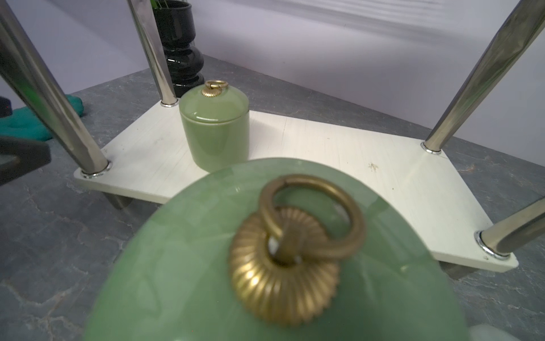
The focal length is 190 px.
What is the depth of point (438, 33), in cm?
40.9
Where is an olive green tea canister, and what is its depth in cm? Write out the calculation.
Pixel: (214, 105)
Edges: (185, 133), (248, 115)
Span in the image = √((248 − 185)² + (133 − 115)²) = 66 px
Real span ≈ 7.0 cm
Distance from the camera = focal length × real span / span in the image = 190 × 7.0 / 66 = 20.2 cm
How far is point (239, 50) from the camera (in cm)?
64.6
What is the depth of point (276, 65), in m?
0.614
